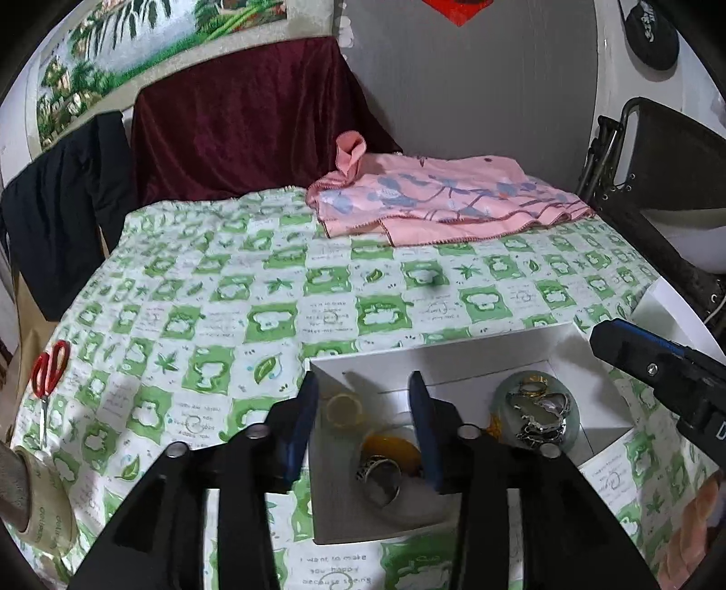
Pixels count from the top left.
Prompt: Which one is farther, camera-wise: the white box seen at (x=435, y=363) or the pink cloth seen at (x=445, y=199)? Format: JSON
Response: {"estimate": "pink cloth"}

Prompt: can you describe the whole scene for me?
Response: a table with a green and white patterned cover has an open white box on it, holding small items including some metal bits in a round greenish dish. a pink cloth lies further back, red-handled scissors are on the left, and dark gripper fingers reach in from the bottom. behind the table there's a dark red cloth draped over something like a chair back, and a grey panel.

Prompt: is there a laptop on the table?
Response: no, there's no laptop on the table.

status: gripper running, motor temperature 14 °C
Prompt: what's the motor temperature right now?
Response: 14 °c

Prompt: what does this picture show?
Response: a gripper held over an open white box of small items on a table with a green and white patterned cover.

